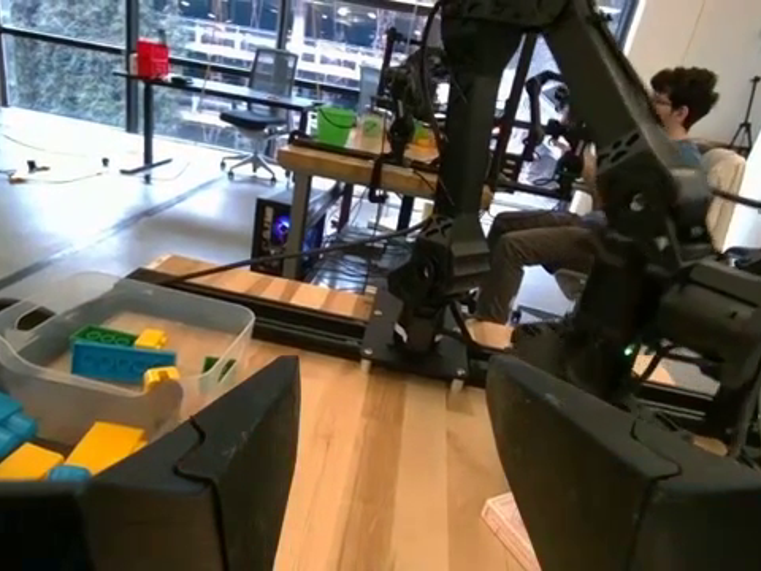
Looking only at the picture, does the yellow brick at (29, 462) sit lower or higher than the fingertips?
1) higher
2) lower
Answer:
2
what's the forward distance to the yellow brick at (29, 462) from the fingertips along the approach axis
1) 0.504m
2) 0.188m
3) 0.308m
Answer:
2
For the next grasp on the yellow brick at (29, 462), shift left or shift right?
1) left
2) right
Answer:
1
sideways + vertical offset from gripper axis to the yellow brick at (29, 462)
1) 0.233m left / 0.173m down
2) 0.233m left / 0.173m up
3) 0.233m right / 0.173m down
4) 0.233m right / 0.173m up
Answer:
1
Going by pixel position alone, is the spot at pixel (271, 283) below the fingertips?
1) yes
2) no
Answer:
2
